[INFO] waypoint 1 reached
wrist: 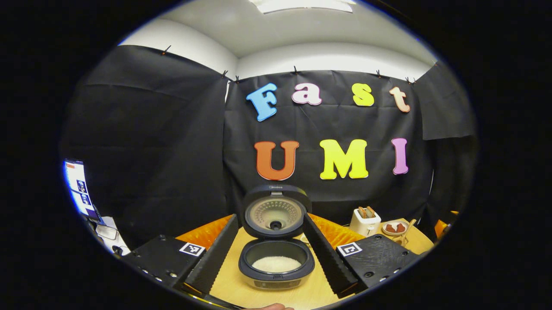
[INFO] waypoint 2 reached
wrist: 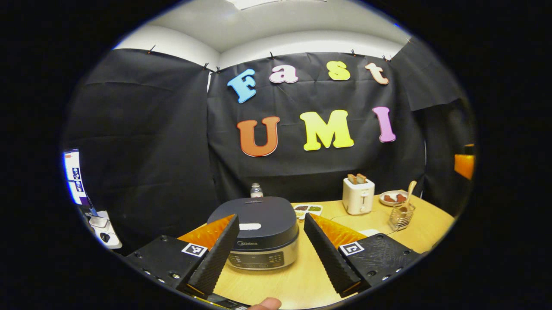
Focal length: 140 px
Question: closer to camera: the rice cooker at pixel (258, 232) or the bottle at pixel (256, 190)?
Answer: rice cooker

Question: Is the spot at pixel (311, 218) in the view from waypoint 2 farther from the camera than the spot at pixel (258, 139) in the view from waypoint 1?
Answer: nope

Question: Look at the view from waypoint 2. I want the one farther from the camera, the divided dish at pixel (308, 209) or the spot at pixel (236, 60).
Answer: spot at pixel (236, 60)

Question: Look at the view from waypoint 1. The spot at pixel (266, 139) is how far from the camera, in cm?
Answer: 96.0

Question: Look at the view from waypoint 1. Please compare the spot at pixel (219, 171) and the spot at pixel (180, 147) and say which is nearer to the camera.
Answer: spot at pixel (180, 147)

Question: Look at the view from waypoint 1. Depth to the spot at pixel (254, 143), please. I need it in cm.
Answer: 97.6

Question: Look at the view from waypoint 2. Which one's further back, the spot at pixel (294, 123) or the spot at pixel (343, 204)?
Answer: spot at pixel (294, 123)

